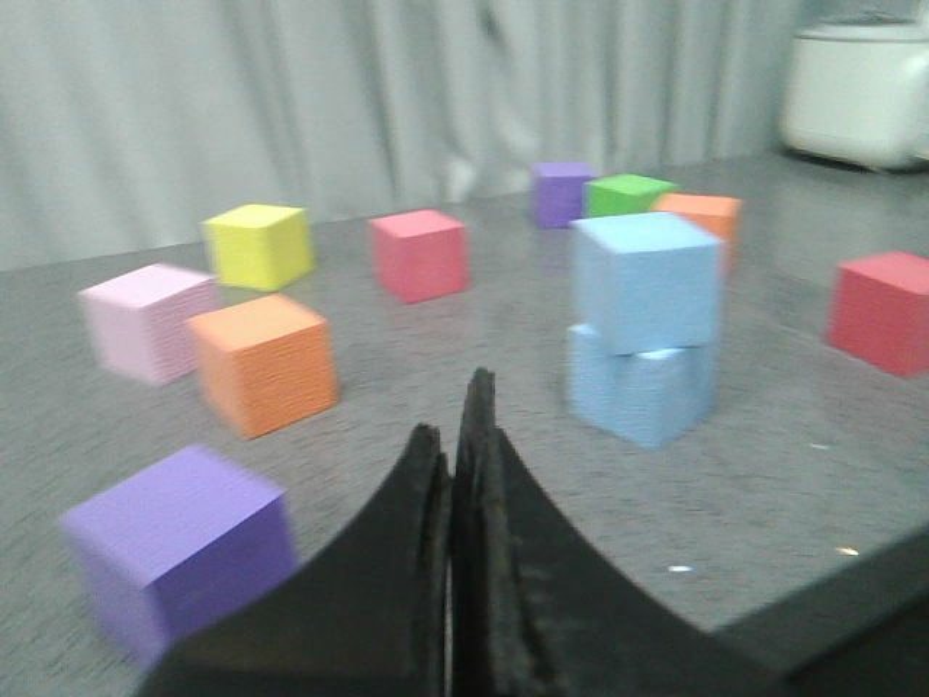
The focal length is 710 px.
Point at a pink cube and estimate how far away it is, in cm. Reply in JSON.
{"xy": [421, 246], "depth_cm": 58.9}
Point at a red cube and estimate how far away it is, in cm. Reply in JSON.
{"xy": [878, 320], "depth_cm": 47.5}
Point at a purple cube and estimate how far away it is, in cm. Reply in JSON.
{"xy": [179, 545], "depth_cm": 25.8}
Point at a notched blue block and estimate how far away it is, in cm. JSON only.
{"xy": [646, 267], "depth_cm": 36.5}
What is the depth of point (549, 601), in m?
0.069
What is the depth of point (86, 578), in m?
0.281
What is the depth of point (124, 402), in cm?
46.6
